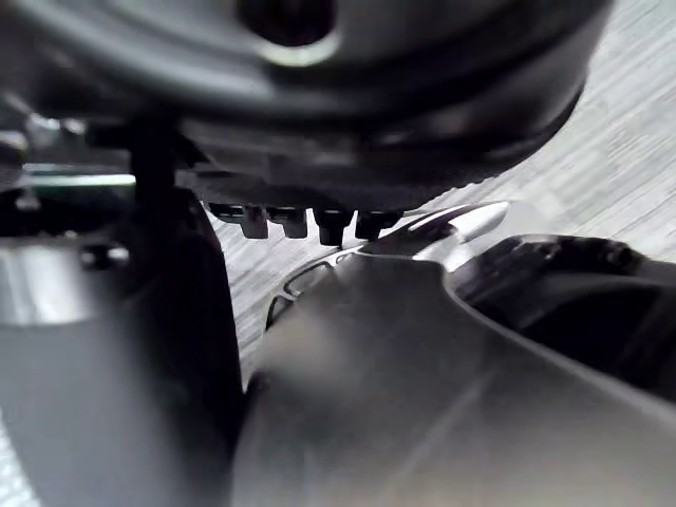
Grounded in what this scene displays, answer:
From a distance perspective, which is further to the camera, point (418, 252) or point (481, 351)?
point (418, 252)

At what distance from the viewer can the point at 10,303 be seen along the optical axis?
4.3 centimetres

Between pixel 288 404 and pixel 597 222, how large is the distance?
75.3 centimetres

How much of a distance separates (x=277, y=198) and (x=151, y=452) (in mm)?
56

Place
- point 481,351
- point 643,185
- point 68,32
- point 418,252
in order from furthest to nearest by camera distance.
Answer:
point 643,185
point 418,252
point 481,351
point 68,32

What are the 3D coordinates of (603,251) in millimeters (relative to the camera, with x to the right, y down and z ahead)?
(69, -2, 85)

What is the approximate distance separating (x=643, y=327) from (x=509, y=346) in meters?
0.05

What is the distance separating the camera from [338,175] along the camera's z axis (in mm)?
65

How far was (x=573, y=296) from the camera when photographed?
0.10 m

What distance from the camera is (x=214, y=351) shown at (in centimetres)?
6.1

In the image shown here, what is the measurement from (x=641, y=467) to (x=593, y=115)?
0.76m

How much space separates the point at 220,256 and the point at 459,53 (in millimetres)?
55

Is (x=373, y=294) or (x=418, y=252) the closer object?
(x=373, y=294)

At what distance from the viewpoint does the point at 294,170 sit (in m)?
0.06

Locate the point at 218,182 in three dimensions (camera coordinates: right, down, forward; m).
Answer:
(-0.027, -0.016, 0.068)

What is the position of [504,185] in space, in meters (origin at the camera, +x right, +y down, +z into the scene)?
(0.323, -0.146, 0.642)

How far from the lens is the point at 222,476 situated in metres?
0.06

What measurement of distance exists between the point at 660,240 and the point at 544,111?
785 mm

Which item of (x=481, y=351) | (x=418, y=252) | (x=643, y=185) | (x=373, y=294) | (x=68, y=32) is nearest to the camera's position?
(x=68, y=32)

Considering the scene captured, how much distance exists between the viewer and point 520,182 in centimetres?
63.5

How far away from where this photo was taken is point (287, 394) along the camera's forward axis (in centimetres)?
6.8

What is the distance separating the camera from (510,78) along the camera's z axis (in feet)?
0.16

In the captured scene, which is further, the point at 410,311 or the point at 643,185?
the point at 643,185
